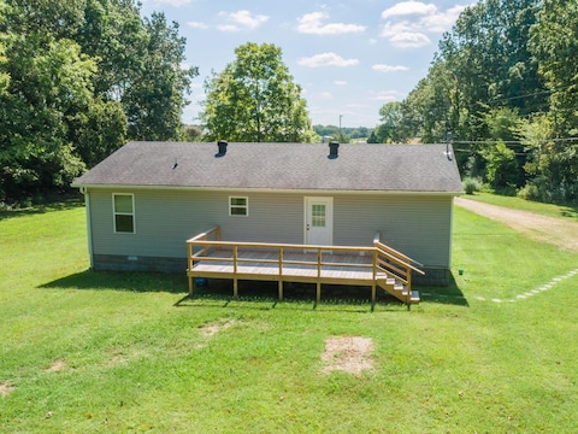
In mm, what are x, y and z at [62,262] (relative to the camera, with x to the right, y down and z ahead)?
(-7892, 1579, 15907)

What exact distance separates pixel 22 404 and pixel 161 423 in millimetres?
2287

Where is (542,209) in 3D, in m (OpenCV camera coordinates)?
(16.78, -0.51, 28.34)

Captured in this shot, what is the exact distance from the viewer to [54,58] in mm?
28329

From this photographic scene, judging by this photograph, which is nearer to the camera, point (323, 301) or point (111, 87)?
point (323, 301)

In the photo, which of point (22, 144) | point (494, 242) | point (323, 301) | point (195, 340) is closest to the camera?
point (195, 340)

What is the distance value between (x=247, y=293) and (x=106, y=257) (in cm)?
529

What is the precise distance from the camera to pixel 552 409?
6225 millimetres

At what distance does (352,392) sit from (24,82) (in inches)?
1163

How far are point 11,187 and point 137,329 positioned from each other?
25.0 m

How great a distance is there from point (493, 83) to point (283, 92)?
24467mm

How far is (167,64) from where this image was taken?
41.1 metres

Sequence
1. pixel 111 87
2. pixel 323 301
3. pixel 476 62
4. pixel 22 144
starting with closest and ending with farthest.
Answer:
pixel 323 301 → pixel 22 144 → pixel 111 87 → pixel 476 62

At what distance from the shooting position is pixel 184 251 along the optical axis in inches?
553

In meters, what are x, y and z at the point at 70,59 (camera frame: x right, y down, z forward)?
(-13.93, -10.04, 29.13)

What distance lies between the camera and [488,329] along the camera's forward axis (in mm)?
9190

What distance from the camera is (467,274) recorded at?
13.8 m

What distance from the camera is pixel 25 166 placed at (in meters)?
29.0

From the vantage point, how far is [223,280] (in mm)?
13614

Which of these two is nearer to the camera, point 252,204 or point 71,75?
point 252,204

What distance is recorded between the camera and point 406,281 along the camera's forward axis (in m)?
11.2

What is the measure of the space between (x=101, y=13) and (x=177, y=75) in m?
9.82

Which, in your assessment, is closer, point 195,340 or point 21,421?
point 21,421
